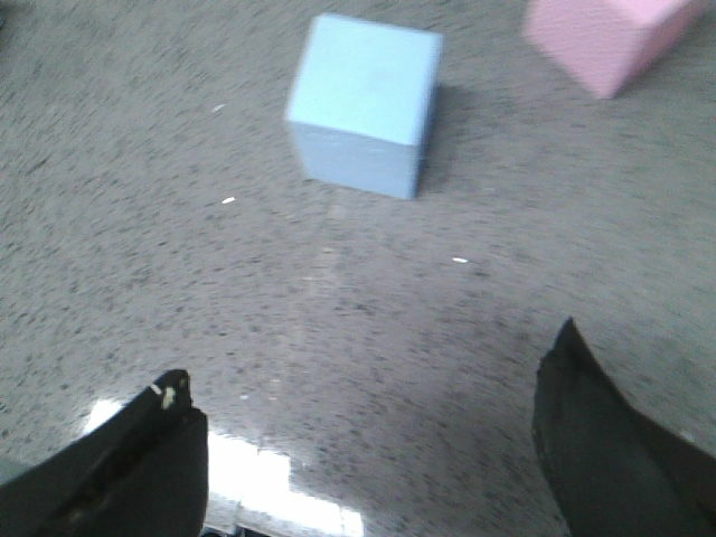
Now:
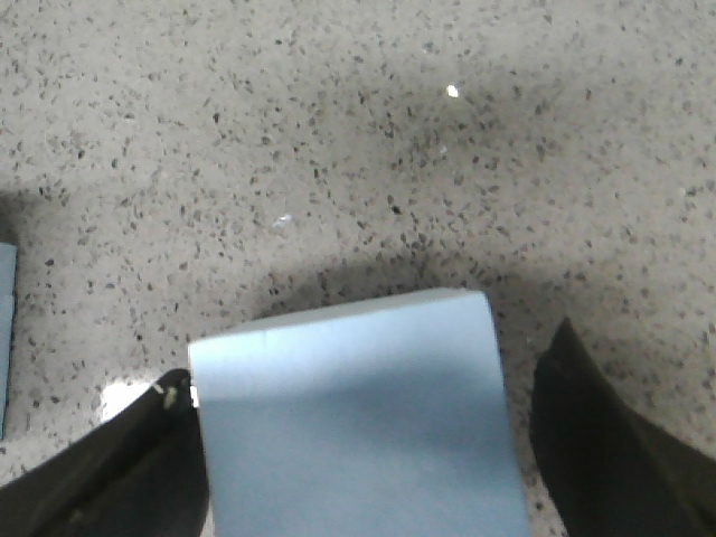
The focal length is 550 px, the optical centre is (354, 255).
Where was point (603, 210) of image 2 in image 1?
[276, 58]
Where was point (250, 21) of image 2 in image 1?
out of view
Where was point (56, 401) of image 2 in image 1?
out of view
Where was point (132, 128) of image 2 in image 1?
out of view
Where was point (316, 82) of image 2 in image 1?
out of view
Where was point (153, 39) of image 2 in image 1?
out of view
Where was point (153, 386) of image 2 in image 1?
on the gripper
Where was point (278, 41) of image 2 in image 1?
out of view
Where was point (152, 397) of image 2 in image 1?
on the gripper
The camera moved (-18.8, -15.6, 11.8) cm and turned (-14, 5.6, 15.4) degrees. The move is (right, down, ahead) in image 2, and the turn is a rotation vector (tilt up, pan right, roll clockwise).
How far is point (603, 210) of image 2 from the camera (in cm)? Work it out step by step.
In image 1: (276, 58)
Lens distortion: small
With the camera's turn undone = (276, 58) rotated by (14, -5.6, -15.4) degrees = (130, -76)
Disparity in x = 130 - 603 = -473 px
Pixels from centre = 130 - 354 = -224 px
Depth = (focal length * move right - pixels from centre * move ahead) / disparity = (550 * (-18.8) - (-224) * 11.8) / (-473) = (-10340 - (-2643.2)) / (-473) = -7696.8 / (-473) = 16.3 cm
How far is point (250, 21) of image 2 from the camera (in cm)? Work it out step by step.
In image 1: out of view, so can't triangulate
Depth by eye ~ 16.7 cm
